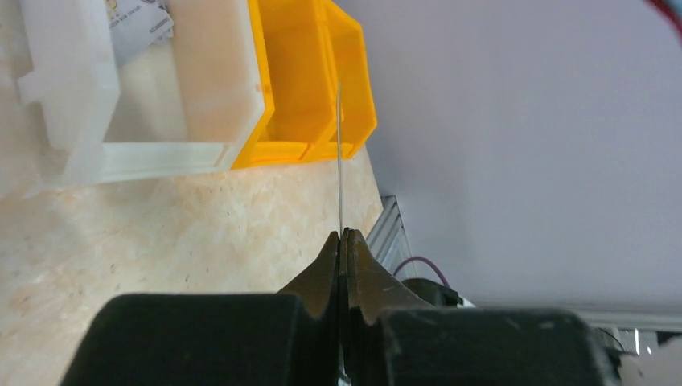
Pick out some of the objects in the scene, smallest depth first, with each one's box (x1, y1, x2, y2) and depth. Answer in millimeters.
1. white plastic bin: [18, 0, 265, 190]; 289 mm
2. yellow plastic bin: [233, 0, 376, 168]; 373 mm

